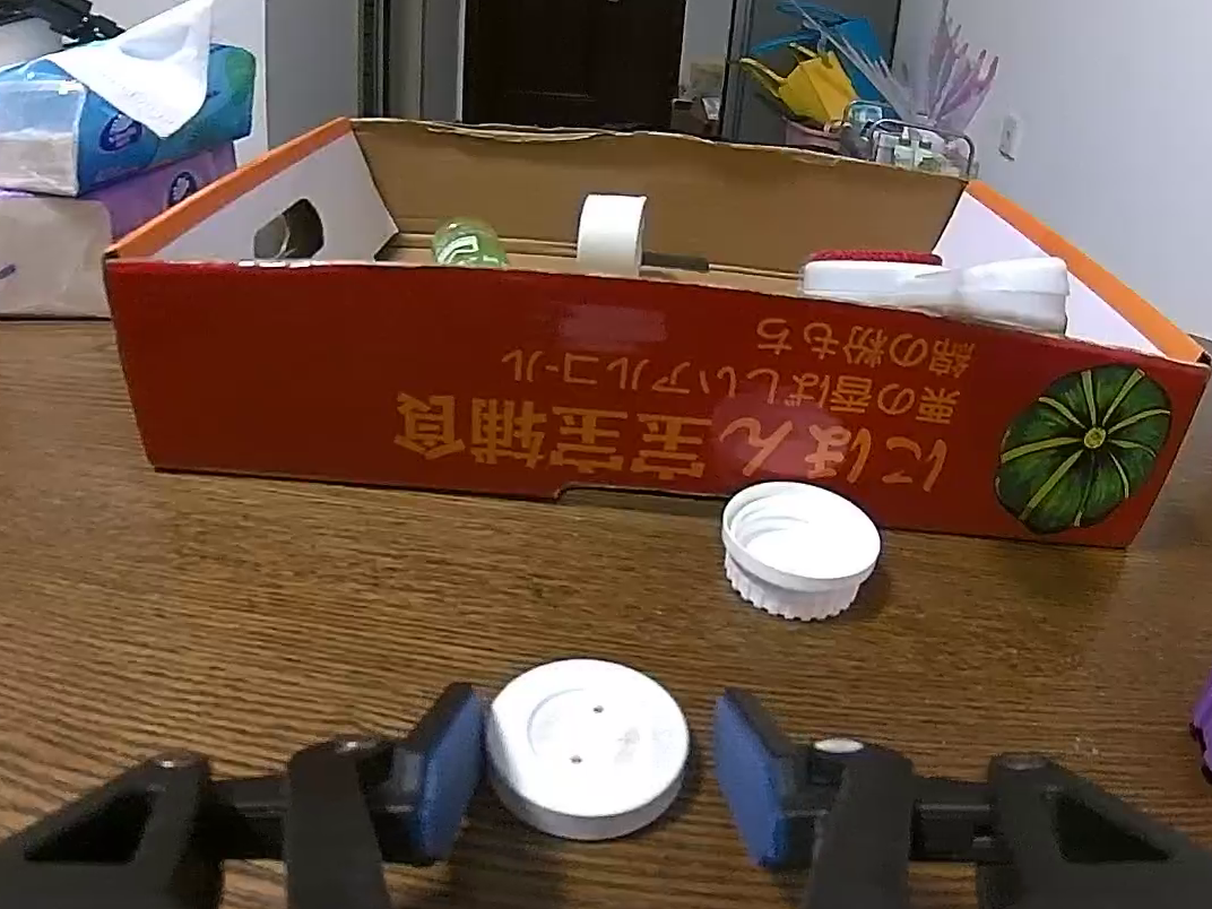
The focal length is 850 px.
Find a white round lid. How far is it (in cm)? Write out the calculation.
Pixel: (588, 741)
Edges: (587, 659), (587, 839)
Size in pixels = 839 − 659 = 180 px
Actual size ≈ 3.4 cm
Depth = focal length × actual size ÷ size in pixels = 850 × 3.4 ÷ 180 = 16.1 cm
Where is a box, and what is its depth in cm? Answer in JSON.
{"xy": [293, 332], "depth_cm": 21.0}
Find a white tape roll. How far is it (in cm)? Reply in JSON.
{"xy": [613, 225], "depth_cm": 35.4}
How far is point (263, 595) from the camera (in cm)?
20.2
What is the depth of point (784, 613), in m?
0.21
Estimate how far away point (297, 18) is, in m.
2.37
